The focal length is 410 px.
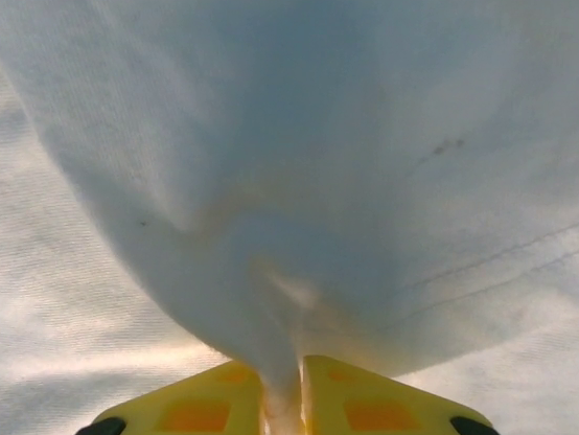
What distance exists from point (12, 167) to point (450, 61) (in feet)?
0.295

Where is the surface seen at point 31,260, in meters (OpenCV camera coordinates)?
(-0.061, 0.010, 0.094)

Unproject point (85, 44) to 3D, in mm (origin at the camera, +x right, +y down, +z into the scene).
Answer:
(-38, -32, 74)

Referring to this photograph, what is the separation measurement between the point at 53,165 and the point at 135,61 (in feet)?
0.095

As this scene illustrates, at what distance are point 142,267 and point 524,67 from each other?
0.086 meters

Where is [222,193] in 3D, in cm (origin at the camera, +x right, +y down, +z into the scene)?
(-1.4, -0.5, 8.4)

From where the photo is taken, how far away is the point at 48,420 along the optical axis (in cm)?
11.6

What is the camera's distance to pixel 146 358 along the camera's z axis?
0.104 metres

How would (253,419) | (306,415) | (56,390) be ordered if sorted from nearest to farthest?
1. (253,419)
2. (306,415)
3. (56,390)

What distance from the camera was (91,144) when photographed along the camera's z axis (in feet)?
0.265

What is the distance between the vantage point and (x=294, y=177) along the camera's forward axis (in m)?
0.082

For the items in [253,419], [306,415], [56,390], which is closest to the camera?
[253,419]

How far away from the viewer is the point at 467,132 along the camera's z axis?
7.7 cm

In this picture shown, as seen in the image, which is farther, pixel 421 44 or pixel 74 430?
pixel 74 430

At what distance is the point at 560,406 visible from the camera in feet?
0.340

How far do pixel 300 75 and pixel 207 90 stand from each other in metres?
0.017

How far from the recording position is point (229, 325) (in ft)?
0.313

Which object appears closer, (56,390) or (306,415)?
(306,415)

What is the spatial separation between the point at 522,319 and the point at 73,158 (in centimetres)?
10.4

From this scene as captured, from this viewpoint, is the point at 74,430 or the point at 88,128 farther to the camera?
the point at 74,430

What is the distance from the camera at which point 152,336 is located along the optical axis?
3.97 inches

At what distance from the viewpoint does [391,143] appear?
0.259ft

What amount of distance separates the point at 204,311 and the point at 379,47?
0.219ft
